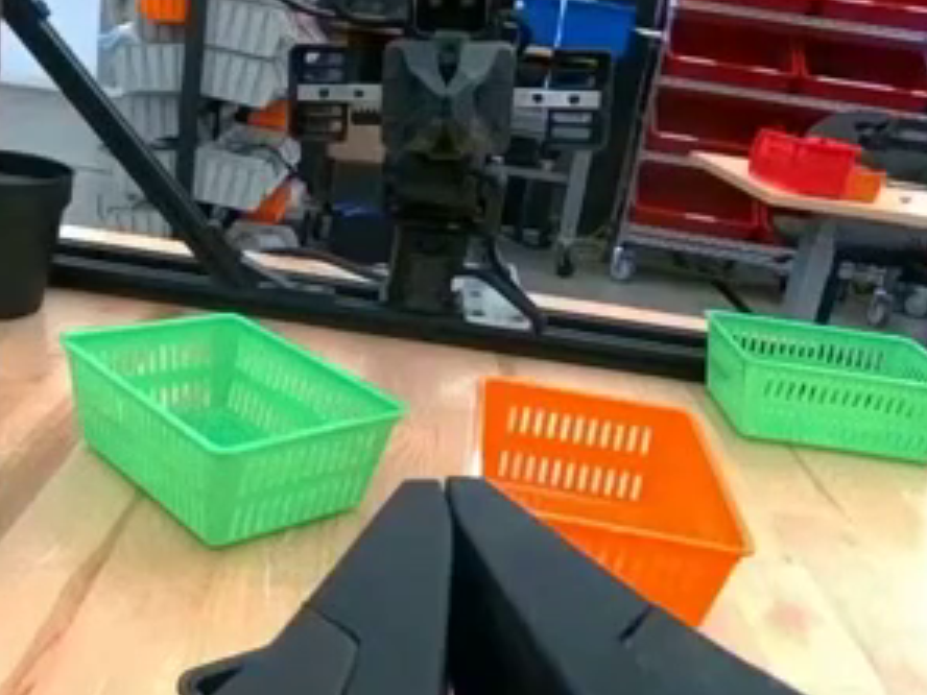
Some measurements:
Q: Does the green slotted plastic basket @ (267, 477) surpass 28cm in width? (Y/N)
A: N.
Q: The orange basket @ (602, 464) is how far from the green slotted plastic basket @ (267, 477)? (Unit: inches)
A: 8in.
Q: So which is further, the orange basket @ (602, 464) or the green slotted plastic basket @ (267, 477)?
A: The orange basket.
